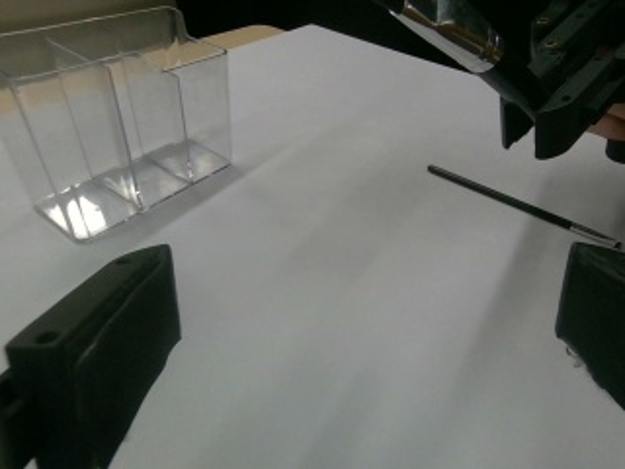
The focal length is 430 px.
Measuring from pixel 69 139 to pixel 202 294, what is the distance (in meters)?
0.10

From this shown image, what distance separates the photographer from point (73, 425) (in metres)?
0.06

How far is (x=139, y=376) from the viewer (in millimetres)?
76

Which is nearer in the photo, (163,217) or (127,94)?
(127,94)

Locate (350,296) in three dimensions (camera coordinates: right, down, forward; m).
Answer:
(0.022, 0.035, 0.240)

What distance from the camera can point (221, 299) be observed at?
23.2 centimetres

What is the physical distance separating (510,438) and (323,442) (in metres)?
0.08

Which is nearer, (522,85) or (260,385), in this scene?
(522,85)

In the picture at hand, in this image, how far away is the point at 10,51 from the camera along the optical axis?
0.23 m

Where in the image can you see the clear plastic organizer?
(108, 118)

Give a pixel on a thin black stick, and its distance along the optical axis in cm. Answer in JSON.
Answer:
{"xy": [520, 206], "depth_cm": 31.3}

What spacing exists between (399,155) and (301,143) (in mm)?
84

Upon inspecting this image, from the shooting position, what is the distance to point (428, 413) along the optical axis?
0.626 ft

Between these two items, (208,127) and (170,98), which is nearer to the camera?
(170,98)

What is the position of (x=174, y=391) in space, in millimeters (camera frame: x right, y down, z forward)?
(-62, 71, 191)

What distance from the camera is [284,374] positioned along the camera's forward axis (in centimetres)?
20.1

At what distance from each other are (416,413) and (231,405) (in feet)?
0.27

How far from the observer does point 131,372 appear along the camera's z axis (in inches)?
2.91

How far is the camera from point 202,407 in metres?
0.19
